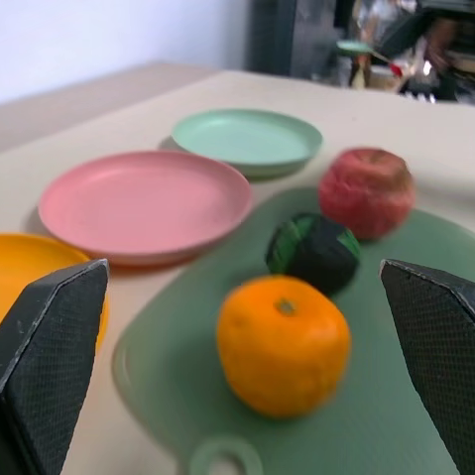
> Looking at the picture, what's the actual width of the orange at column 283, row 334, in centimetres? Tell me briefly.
The width of the orange at column 283, row 334 is 6.5 centimetres.
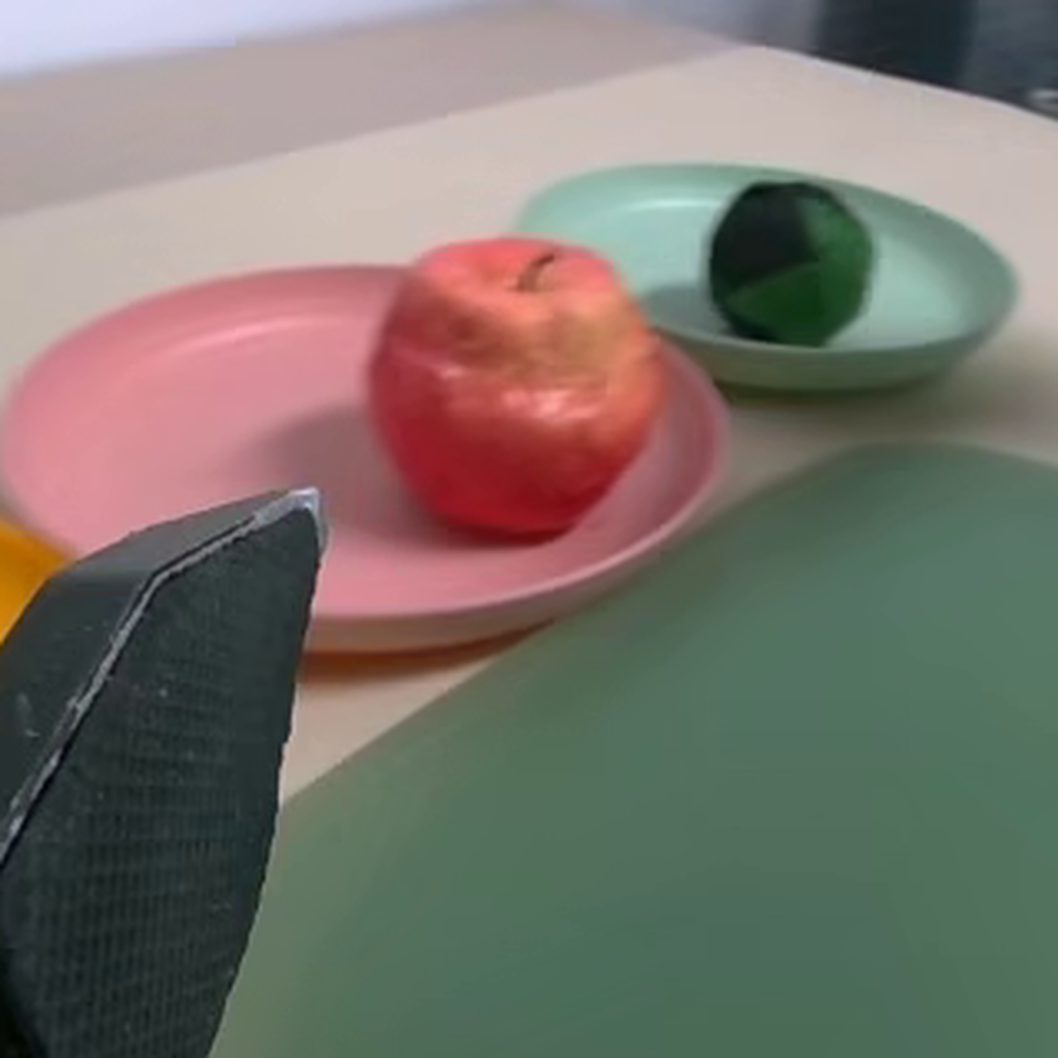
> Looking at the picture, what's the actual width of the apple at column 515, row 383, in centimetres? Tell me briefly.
The width of the apple at column 515, row 383 is 7.4 centimetres.
